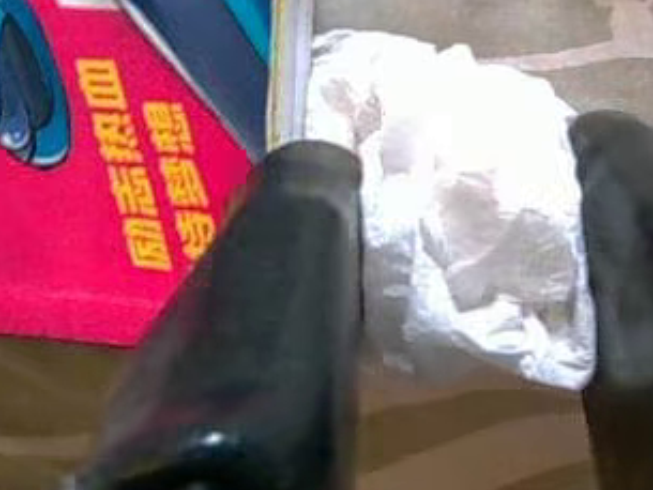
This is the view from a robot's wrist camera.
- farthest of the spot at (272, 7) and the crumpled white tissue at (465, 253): The spot at (272, 7).
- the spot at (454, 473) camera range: 12.7 centimetres.
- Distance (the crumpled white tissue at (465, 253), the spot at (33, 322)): 7.5 centimetres.
